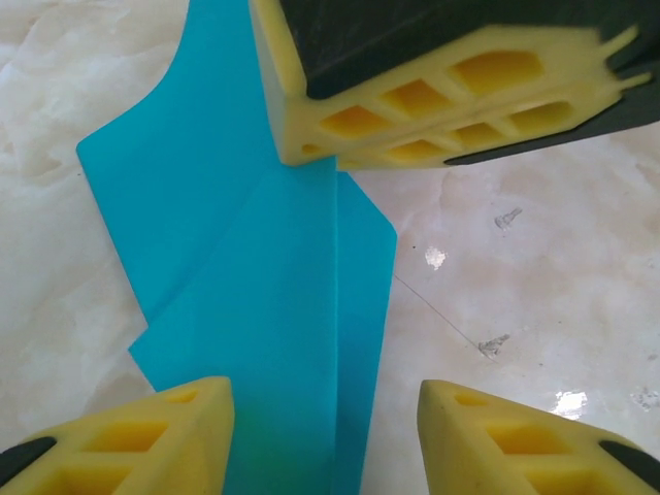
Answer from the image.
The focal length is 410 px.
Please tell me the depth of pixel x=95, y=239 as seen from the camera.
150 millimetres.
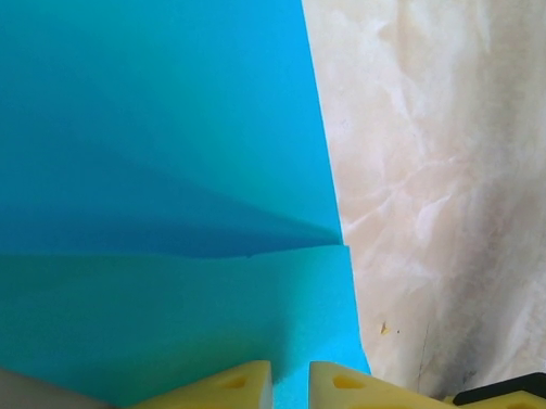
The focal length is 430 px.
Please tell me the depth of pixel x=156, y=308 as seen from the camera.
73 millimetres.
